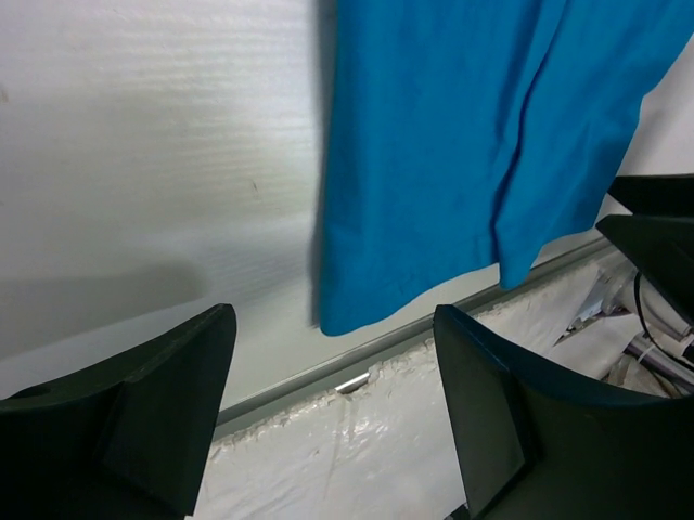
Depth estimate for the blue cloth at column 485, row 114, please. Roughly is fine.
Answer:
18 centimetres
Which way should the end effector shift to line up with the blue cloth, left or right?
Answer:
Right
